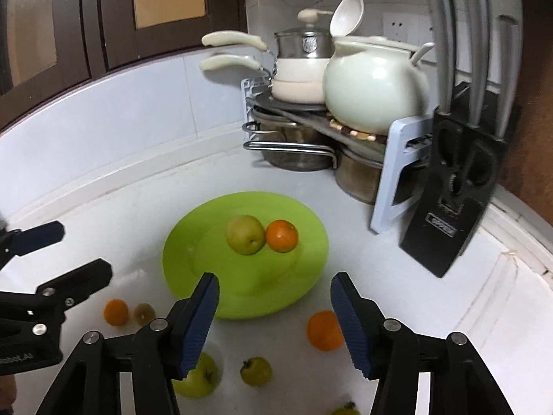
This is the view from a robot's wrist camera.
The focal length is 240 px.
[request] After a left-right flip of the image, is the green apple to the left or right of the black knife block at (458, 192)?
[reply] right
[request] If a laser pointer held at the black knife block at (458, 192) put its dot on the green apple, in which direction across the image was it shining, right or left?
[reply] left
